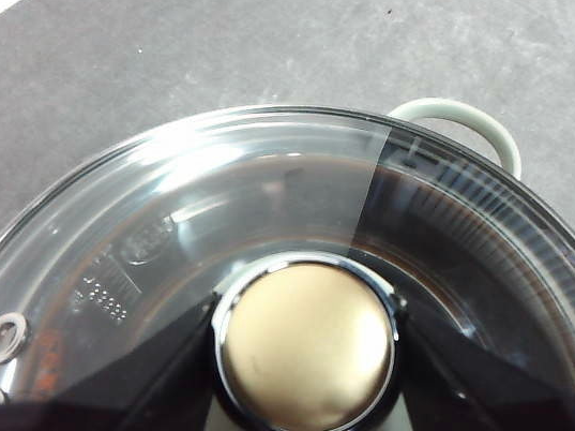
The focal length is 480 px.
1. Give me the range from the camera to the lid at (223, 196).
8.0 inches.
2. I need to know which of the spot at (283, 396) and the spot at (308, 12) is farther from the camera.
The spot at (308, 12).
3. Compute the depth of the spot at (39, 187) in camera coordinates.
14.3 inches.
